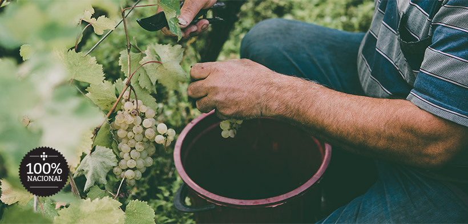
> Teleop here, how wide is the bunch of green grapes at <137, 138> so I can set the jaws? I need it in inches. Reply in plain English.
In reality, the bunch of green grapes at <137, 138> is 3.7in wide.
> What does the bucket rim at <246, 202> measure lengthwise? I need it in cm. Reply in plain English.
Tip to tip, the bucket rim at <246, 202> measures about 26.2cm.
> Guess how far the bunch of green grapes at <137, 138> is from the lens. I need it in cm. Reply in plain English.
From where the picture was taken, the bunch of green grapes at <137, 138> is about 77.0cm away.
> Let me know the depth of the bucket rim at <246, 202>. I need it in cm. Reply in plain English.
Looking through the camera, the bucket rim at <246, 202> is about 84.6cm away.
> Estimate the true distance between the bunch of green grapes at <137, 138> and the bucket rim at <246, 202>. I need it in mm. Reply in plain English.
The bunch of green grapes at <137, 138> and the bucket rim at <246, 202> are 231mm apart.
